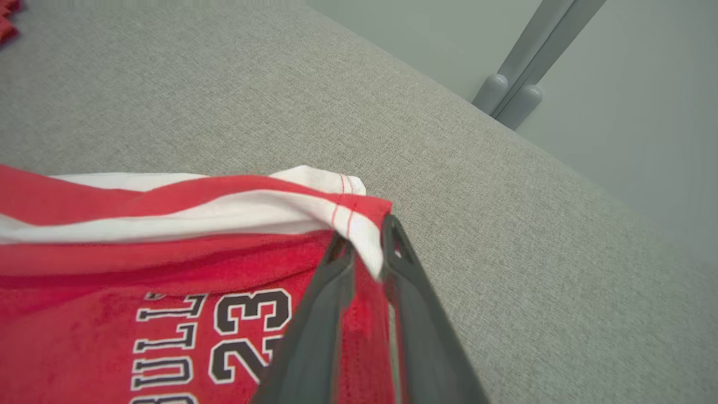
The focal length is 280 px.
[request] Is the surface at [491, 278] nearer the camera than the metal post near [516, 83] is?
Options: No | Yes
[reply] Yes
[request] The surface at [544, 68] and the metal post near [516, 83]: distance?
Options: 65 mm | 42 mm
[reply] 42 mm
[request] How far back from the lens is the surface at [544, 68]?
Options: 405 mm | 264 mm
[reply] 405 mm
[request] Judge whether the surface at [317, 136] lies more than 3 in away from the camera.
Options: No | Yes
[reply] Yes
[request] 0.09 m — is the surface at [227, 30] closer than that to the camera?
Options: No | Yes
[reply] No
